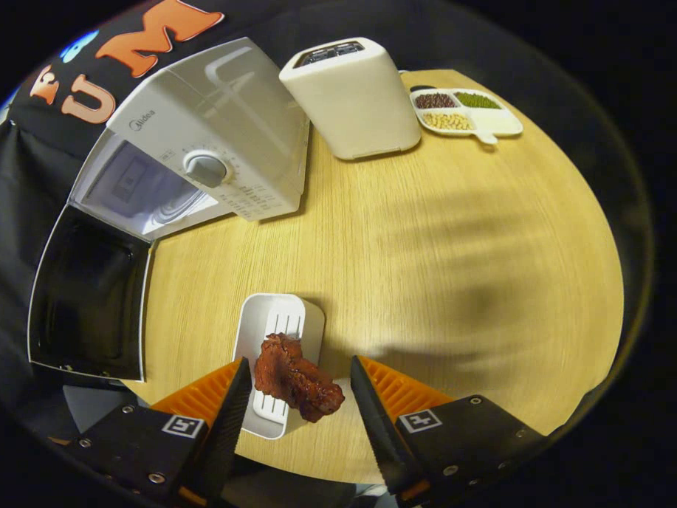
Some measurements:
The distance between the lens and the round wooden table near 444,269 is 0.208 meters.
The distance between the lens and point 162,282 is 0.357 meters.
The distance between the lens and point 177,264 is 0.353 meters.
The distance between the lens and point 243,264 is 0.294 meters.
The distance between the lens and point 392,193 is 0.256 meters.
